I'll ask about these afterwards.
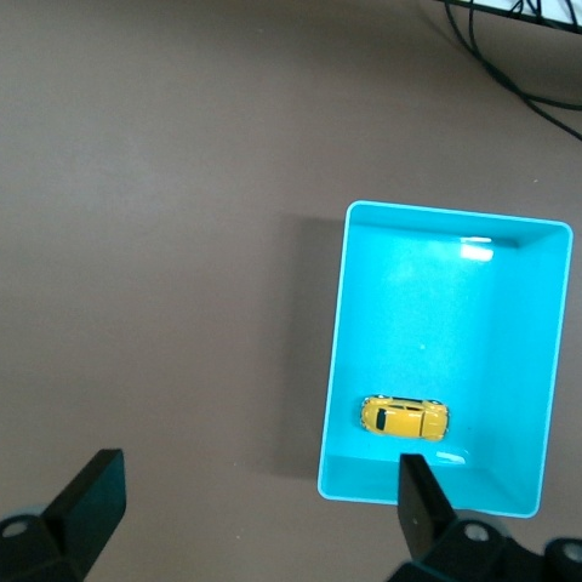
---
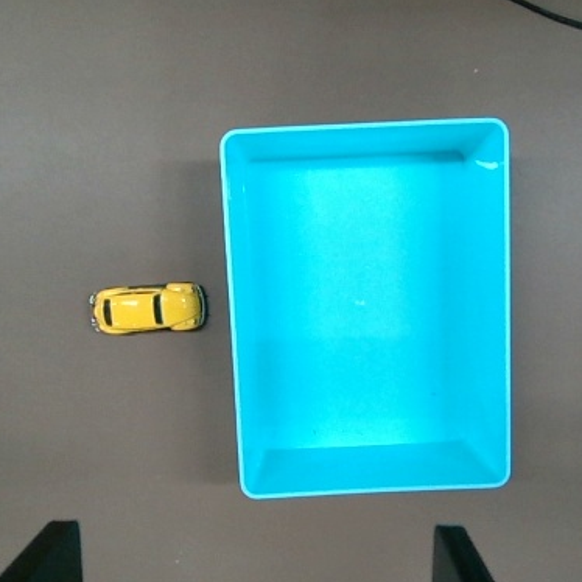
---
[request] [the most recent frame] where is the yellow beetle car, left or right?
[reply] left
